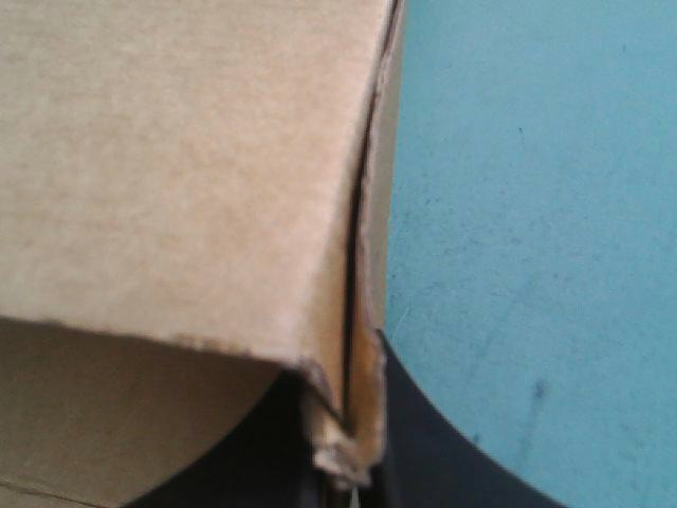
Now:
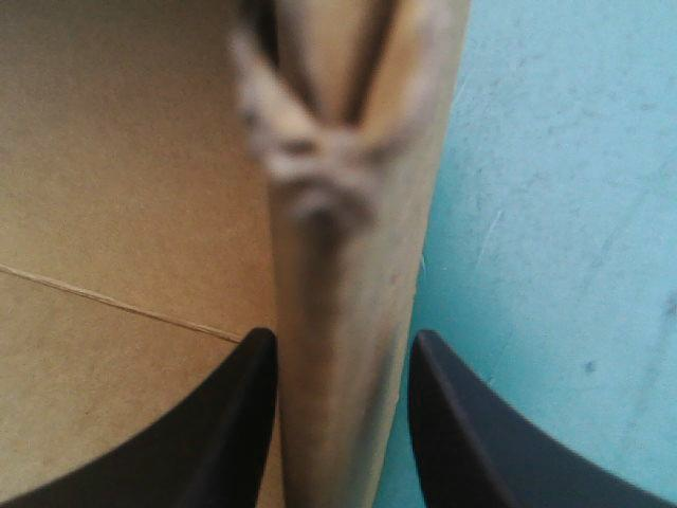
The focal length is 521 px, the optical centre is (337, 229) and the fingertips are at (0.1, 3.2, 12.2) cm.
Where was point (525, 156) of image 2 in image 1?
[427, 268]
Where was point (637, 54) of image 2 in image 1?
[508, 204]
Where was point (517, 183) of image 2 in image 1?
[421, 288]
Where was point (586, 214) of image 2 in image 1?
[472, 315]
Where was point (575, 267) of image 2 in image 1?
[465, 355]
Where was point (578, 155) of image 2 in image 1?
[466, 270]
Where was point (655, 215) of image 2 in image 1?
[523, 319]
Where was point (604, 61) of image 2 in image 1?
[485, 206]
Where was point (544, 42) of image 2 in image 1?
[442, 190]
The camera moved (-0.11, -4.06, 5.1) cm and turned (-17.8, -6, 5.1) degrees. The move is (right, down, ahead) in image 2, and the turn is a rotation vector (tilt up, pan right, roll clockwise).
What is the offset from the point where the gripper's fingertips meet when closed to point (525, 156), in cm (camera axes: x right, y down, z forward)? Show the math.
Match in image 1: (427, 268)
Lens distortion: small
Without the rotation = (427, 268) rotated by (17.8, 6, -5.1) degrees = (484, 91)
Disparity in y = 91 - 156 = -65 px
Pixels from centre = 91 - 229 = -138 px
Depth = (focal length * move down - pixels from centre * move ahead) / disparity = (521 * (-4.06) - (-138) * 5.1) / (-65) = (-2115.26 - (-703.8)) / (-65) = -1411.46 / (-65) = 21.7 cm
Right of the camera = (x - centre x) * depth / focal length = (525 - 337) * 21.7 / 521 = 7.8 cm
Down from the camera = (y - centre y) * depth / focal length = (156 - 229) * 21.7 / 521 = -3.0 cm
From the fingertips = (right, down, depth) - fingertips = (7.8, -3.0, 21.7) - (0.1, 3.2, 12.2) = (7.7, -6.2, 9.5) cm
Would closing now pinch that exact spot? no
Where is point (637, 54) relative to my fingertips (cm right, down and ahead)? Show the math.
Match in image 1: (508, 204)
Lens distortion: small
Without the rotation = (508, 204) rotated by (17.8, 6, -5.1) degrees = (575, 9)
Disparity in x = 575 - 637 = -62 px
Pixels from centre = 575 - 337 = 238 px
Depth = (focal length * move right - pixels from centre * move ahead) / disparity = (521 * (-0.11) - 238 * 5.1) / (-62) = (-57.31 - 1213.8) / (-62) = -1271.11 / (-62) = 20.5 cm
Right of the camera = (x - centre x) * depth / focal length = (637 - 337) * 20.5 / 521 = 11.8 cm
Down from the camera = (y - centre y) * depth / focal length = (54 - 229) * 20.5 / 521 = -6.9 cm
From the fingertips = (right, down, depth) - fingertips = (11.8, -6.9, 20.5) - (0.1, 3.2, 12.2) = (11.7, -10.1, 8.3) cm
Would closing now pinch that exact spot? no
